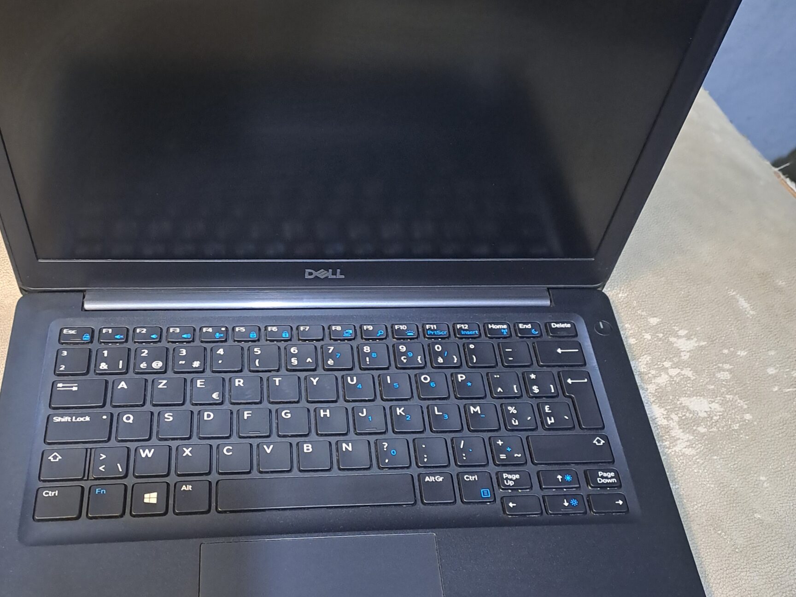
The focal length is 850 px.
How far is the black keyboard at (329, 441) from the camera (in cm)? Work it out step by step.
Opposite edges: (34, 429), (609, 410)
Actual span ≈ 27.1 cm
Span in the image = √((609 − 34)² + (429 − 410)²) = 575 px
Depth = focal length × actual span / span in the image = 850 × 27.1 / 575 = 40.1 cm
